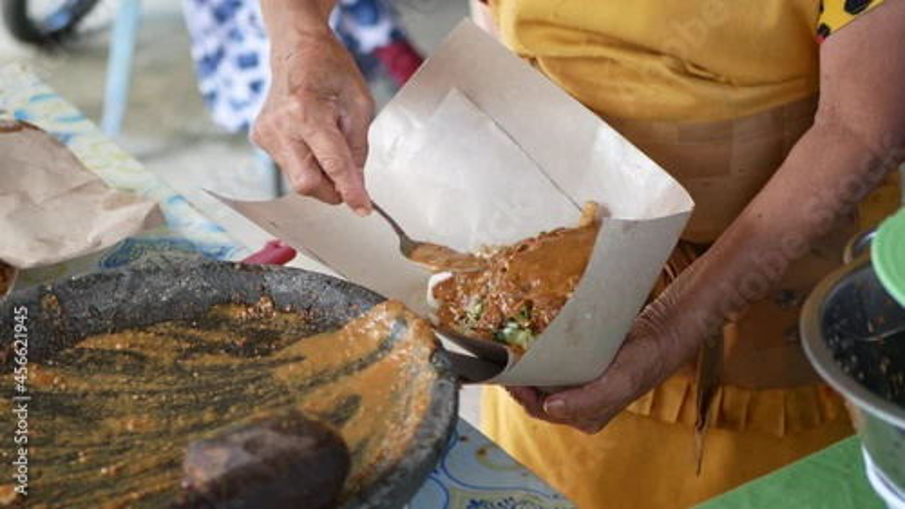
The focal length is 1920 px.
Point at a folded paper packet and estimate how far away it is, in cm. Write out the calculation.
Position in the image: (500, 192)
Endpoints: (225, 200), (666, 258)
Span in the image = √((666 - 225)² + (258 - 200)²) = 445 px
True span ≈ 30.8 cm
Distance from the camera = focal length × true span / span in the image = 1920 × 30.8 / 445 = 132.9 cm
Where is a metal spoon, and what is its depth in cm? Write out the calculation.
Position in the image: (431, 250)
Endpoints: (371, 205), (482, 267)
Span in the image = √((482 - 371)² + (267 - 205)²) = 127 px
True span ≈ 8.7 cm
Distance from the camera = focal length × true span / span in the image = 1920 × 8.7 / 127 = 131.5 cm
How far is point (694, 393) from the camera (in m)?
1.347
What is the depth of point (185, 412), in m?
1.082
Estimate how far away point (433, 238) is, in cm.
133.8
